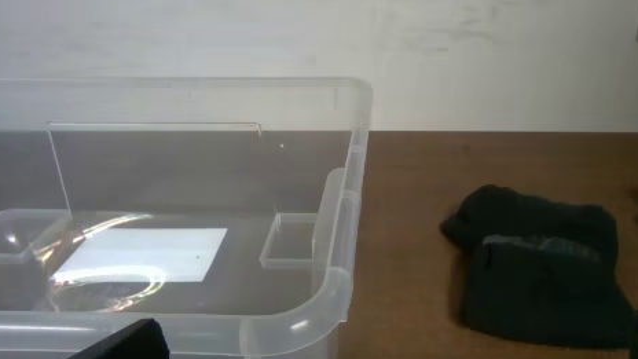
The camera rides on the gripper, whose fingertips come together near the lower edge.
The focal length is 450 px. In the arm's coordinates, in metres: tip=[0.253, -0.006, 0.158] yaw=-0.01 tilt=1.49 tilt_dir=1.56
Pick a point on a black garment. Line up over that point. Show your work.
Black garment: at (542, 297)
Going straight down, the gripper lands: below the image
Offset right in the image ≈ 0.112 m
Offset up in the image ≈ 0.164 m
Image right, in the arm's axes = (cos(yaw), sin(yaw)) = (cos(-0.01), sin(-0.01)) = (1.000, -0.010)
Image up, in the arm's axes = (-sin(yaw), cos(yaw)) = (0.010, 1.000)
Move = offset right × image right + offset up × image up = 0.112 × (1.000, -0.010) + 0.164 × (0.010, 1.000) = (0.114, 0.163) m
New position = tip + move = (0.253, -0.006) + (0.114, 0.163) = (0.367, 0.157) m
Distance to move = √(0.114² + 0.163²) = 0.199 m
Lined up before the move (within 0.02 m)? 0.199 ≥ 0.02, so no
